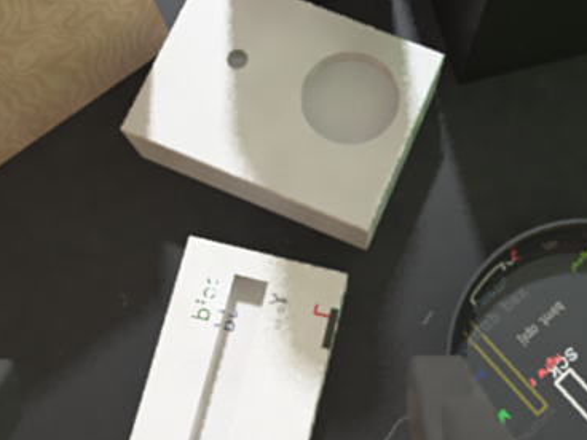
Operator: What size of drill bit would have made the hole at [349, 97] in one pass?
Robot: 29 millimetres.
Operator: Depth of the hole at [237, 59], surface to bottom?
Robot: 5 millimetres.
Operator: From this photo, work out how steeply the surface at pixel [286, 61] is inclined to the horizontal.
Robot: 0°.
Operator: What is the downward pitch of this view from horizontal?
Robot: 77°.
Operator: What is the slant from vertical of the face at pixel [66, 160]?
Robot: 90°.
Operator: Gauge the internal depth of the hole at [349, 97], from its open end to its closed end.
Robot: 7 millimetres.
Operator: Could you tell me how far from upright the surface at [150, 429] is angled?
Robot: 90°.
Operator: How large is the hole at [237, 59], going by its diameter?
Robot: 6 millimetres.
